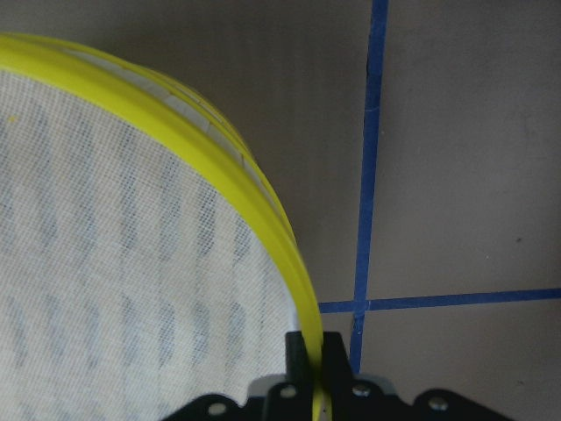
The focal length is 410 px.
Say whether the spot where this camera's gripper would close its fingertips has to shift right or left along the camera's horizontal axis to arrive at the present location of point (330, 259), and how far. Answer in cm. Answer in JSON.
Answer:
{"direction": "right", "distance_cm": 2.4}

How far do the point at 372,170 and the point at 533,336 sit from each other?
0.215 m

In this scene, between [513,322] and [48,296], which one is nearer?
[48,296]

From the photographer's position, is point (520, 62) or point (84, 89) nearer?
point (84, 89)

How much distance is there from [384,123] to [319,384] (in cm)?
18.4

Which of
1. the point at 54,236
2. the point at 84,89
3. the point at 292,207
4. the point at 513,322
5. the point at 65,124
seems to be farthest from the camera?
the point at 513,322

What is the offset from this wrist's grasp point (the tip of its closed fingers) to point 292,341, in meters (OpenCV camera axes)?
(-0.008, -0.010, -0.012)

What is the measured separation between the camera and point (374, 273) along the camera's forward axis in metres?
0.314

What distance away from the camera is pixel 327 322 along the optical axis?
0.327m

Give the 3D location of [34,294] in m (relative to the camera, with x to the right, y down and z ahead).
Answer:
(-0.111, 0.038, 0.183)

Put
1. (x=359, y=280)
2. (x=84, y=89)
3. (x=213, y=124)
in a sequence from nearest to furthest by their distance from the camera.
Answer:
(x=84, y=89), (x=213, y=124), (x=359, y=280)

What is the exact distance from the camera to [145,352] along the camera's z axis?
0.192 m

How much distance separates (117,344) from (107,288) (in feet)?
0.096

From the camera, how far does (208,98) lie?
10.20 inches

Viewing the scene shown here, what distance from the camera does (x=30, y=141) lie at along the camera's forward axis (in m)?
0.156

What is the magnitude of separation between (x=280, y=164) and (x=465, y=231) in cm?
15.0

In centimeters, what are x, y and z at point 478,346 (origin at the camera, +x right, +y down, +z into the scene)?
(16.7, 11.6, 34.8)

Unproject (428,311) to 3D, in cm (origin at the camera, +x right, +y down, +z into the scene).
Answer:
(11.8, 8.2, 33.1)

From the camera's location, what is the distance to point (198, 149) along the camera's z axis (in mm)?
114

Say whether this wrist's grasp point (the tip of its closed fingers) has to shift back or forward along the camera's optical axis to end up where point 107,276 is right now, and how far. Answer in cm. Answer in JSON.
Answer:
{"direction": "forward", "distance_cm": 2.1}

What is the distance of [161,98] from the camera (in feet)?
0.381

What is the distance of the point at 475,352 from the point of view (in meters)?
0.350

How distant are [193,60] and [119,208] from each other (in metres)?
0.123

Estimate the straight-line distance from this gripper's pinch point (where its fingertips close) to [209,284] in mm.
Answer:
54

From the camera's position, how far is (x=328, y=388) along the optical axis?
0.410 feet

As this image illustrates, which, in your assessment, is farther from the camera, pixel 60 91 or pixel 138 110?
pixel 60 91

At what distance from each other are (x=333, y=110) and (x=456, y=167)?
0.098m
